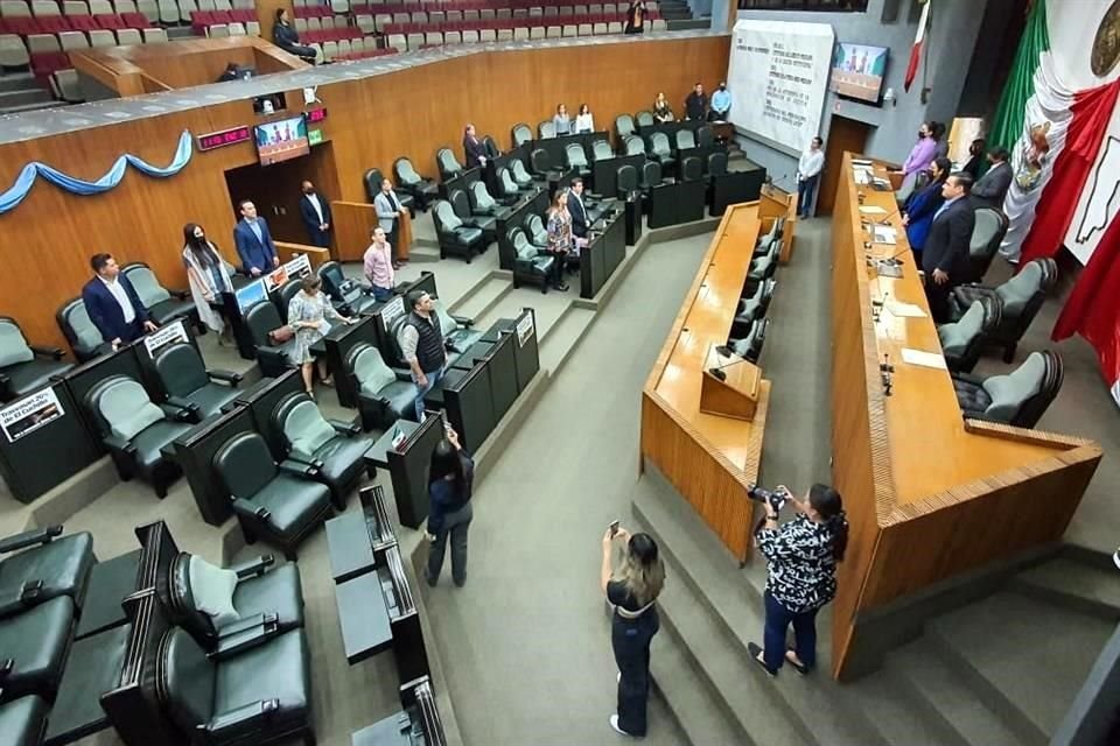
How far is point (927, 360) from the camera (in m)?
4.055
